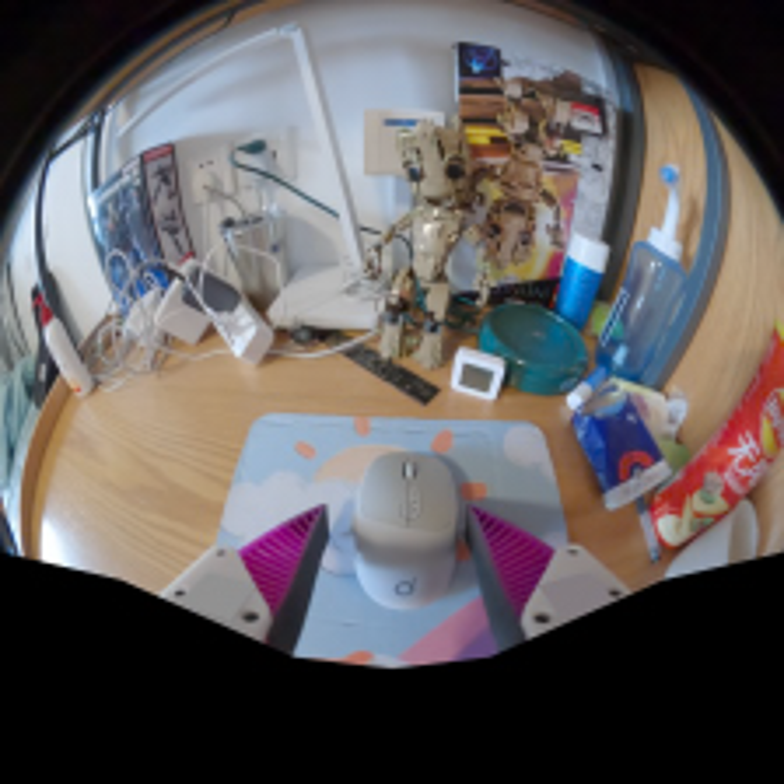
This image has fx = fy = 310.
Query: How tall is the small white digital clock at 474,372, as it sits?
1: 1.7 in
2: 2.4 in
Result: 1
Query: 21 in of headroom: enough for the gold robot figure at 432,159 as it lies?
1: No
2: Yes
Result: 2
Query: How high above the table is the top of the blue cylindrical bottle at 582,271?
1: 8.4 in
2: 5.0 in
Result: 2
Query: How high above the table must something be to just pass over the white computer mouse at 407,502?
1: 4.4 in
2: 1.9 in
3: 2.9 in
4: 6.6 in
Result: 2
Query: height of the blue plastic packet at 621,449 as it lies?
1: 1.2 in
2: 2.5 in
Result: 1
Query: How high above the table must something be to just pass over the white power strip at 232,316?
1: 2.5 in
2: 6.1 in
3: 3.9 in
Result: 3
